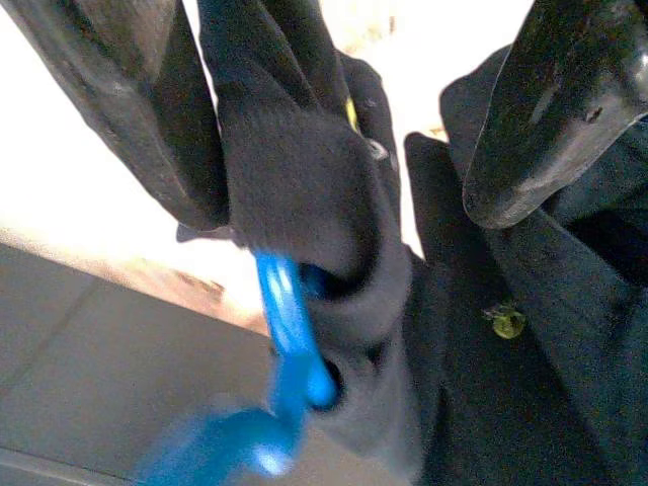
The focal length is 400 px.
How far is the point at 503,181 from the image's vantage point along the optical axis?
0.08 m

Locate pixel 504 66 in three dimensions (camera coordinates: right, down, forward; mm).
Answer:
(33, -34, 74)

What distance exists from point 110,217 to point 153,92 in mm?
950

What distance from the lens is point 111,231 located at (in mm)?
908

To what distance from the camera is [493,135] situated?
8.0 cm

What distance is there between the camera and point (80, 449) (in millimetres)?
498

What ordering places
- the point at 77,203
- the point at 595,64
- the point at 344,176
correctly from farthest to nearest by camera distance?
the point at 77,203 > the point at 344,176 > the point at 595,64

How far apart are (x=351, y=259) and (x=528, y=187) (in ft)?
0.12

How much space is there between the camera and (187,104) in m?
0.07

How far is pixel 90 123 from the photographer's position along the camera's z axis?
0.202 feet

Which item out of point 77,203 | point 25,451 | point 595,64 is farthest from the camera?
point 77,203

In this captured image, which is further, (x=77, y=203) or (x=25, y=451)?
(x=77, y=203)

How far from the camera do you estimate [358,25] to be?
685 mm

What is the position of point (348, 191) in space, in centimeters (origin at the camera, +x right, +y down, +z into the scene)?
(0.5, -1.2, 8.0)

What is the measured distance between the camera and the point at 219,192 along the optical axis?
83 mm

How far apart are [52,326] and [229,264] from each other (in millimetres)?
392

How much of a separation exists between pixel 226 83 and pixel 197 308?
0.99 metres

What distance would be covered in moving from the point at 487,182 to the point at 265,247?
0.05 meters

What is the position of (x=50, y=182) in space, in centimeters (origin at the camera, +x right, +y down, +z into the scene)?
(-58.7, -14.8, 85.5)

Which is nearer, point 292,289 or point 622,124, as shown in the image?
point 622,124

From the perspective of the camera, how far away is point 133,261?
94.6 cm

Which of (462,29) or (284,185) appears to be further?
(462,29)
